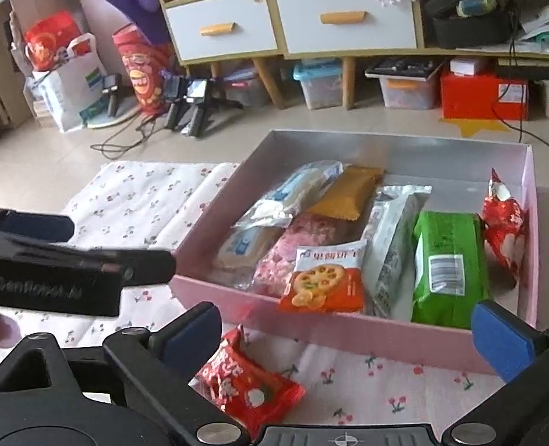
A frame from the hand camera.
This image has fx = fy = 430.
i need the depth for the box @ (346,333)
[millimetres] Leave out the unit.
261
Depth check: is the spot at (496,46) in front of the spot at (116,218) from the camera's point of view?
nope
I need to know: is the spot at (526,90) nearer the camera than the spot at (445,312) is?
nope
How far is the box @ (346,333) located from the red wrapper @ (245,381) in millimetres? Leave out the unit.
70
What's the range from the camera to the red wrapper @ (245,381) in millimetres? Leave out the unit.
256
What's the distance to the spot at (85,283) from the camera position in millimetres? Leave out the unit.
163
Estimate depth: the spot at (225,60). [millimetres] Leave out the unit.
1322
